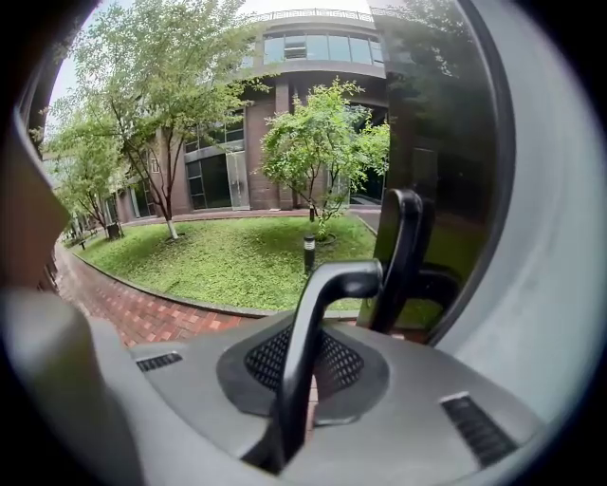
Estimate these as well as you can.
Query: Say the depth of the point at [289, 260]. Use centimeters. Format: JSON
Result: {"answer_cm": 216.5}
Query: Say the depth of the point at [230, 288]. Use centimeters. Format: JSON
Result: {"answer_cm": 159.9}
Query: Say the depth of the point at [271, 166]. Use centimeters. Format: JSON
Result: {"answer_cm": 210.0}
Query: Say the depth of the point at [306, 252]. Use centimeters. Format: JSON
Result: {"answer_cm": 167.7}
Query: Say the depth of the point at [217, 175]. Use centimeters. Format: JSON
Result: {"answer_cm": 547.4}
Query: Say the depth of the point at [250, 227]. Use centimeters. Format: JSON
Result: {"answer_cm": 368.7}
